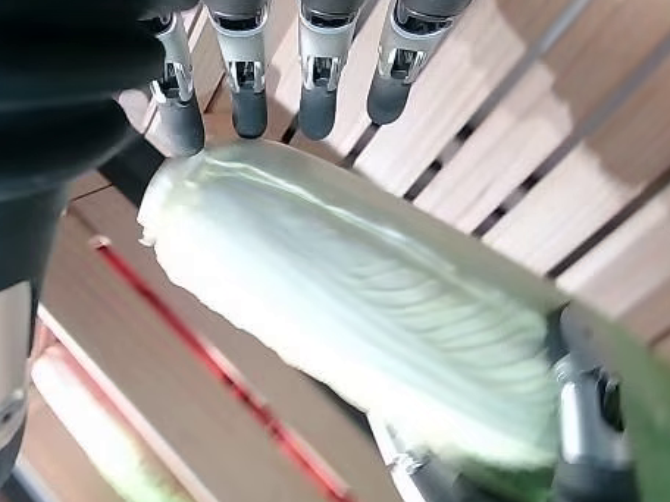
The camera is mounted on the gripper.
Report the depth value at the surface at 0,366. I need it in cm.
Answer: Approx. 7.3 centimetres
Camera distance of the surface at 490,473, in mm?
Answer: Approx. 201 millimetres
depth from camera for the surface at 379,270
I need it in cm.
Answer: Approx. 17.9 centimetres
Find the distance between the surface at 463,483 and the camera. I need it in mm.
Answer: Approx. 211 millimetres
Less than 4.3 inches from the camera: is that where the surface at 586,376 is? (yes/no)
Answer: No
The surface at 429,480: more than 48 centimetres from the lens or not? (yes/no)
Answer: No
